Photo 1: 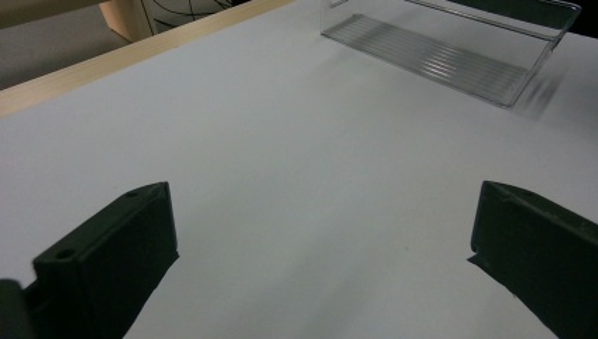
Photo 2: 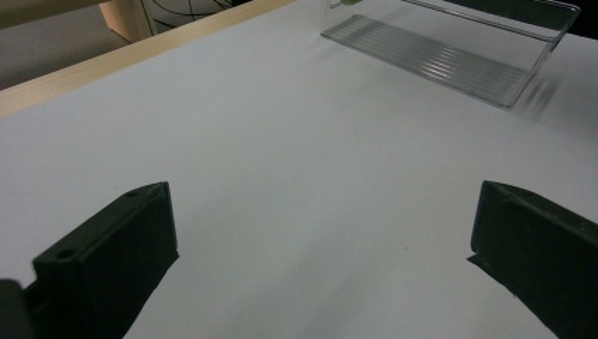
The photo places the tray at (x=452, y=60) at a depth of 375 mm.
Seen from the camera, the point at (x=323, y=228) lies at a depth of 221 mm.
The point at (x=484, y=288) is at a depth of 195 mm.
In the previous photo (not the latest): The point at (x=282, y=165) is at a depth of 260 mm.
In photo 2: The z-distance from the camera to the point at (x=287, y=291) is 190 mm.
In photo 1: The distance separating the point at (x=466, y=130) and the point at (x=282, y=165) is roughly 184 mm.
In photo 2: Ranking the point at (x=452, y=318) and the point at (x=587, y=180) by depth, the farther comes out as the point at (x=587, y=180).
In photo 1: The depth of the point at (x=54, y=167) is 251 mm.
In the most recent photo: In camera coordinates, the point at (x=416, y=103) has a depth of 325 mm.
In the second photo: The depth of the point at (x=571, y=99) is 333 mm.
